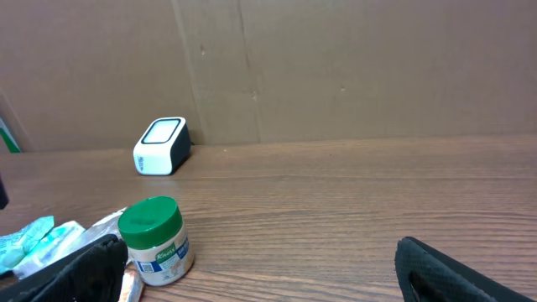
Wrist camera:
<question>Which side edge of the image is the white barcode scanner close to, left or right?</question>
<answer>left</answer>
<question>Is the white barcode scanner more or less of a hazard to an arm working on the left side of the view than to one on the right?</question>
<answer>more</answer>
